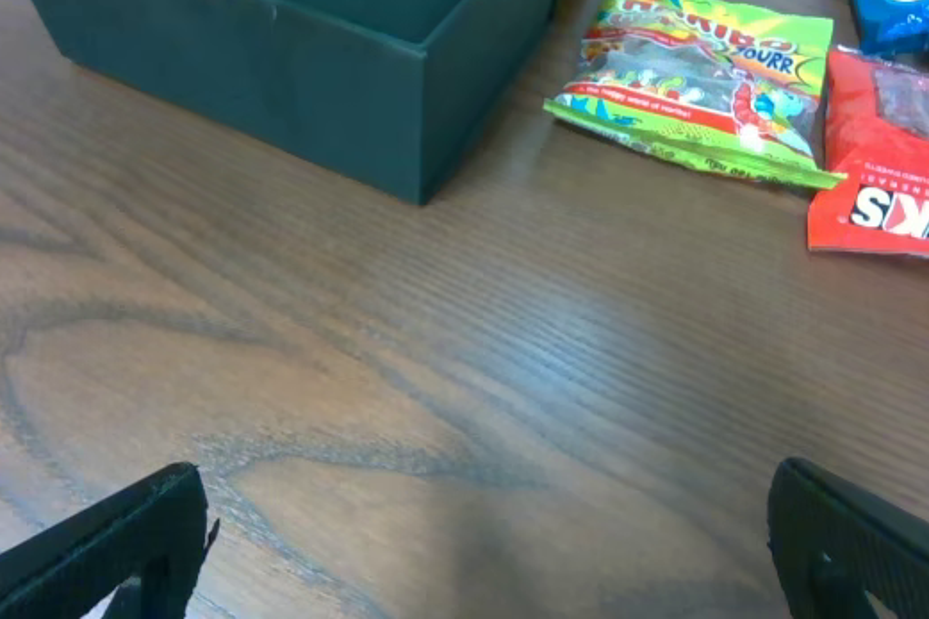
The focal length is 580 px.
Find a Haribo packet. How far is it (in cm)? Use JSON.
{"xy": [694, 86], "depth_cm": 29.1}
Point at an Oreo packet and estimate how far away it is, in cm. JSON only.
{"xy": [913, 18], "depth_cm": 34.9}
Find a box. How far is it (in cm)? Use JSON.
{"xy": [353, 66], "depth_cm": 21.0}
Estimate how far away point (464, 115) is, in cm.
26.5
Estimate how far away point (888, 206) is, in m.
0.262
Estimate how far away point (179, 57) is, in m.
0.248
